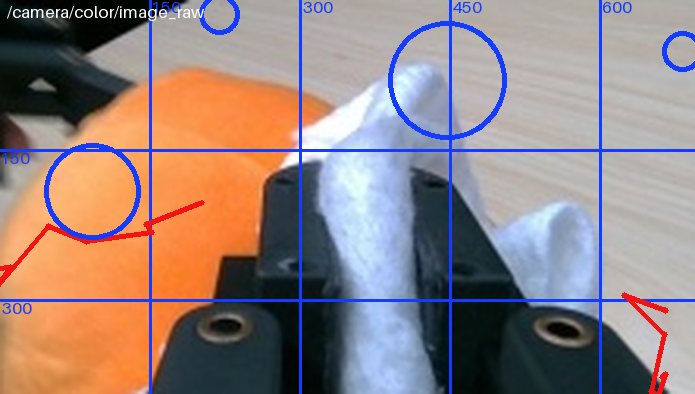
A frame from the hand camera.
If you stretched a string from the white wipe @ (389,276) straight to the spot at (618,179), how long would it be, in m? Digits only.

0.226

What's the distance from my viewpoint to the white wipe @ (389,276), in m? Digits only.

0.085

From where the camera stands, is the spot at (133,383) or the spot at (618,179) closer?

spot at (133,383)

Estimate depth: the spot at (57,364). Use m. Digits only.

0.103

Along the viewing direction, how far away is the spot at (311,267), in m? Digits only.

0.077

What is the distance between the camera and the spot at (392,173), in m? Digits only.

0.094

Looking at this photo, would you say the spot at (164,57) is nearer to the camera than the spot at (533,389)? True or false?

false

